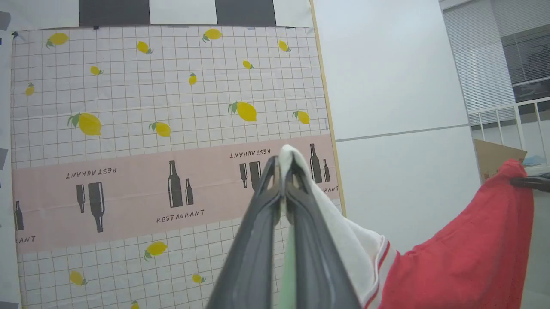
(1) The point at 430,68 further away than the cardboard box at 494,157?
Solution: nope
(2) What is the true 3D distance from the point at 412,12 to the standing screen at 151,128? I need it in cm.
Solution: 168.2
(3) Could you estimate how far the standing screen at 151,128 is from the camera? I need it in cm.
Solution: 80.0
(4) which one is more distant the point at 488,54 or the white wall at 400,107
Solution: point at 488,54
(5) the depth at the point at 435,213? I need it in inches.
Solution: 50.7
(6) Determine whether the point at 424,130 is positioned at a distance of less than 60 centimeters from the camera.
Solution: nope
